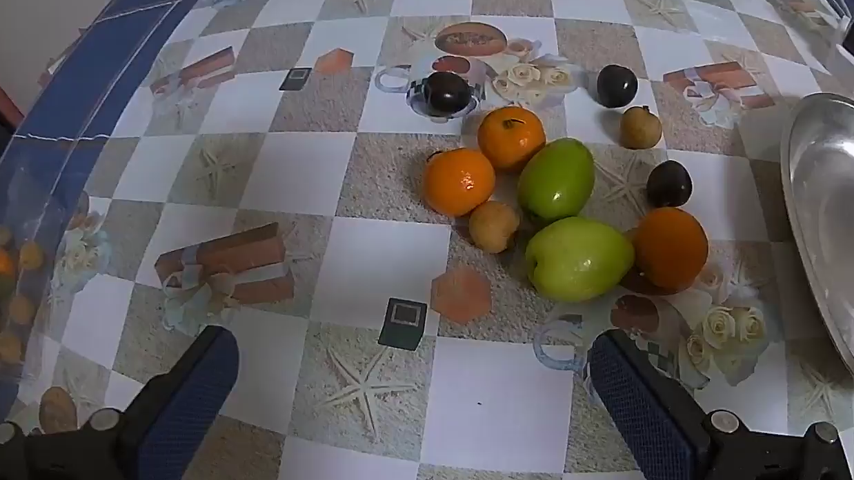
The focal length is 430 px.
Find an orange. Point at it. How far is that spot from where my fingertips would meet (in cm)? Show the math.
Where the fingertips would meet: pixel (409, 315), depth ≈ 13.1 cm
Orange: pixel (458, 181), depth ≈ 20.5 cm
Ahead = object depth − fingertip depth = 20.5 − 13.1 = 7.4 cm
Right of the fingertips ≈ 2.3 cm
Down from the fingertips ≈ -4.6 cm
Total distance = √(ahead² + right² + down²) = √(7.4² + 2.3² + (-4.6)²) = 9.0 cm
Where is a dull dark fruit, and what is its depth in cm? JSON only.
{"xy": [669, 187], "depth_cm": 19.9}
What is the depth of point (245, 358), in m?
0.203
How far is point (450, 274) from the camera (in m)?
0.212
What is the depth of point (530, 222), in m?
0.220
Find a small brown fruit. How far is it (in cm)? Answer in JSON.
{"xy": [642, 128], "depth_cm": 21.7}
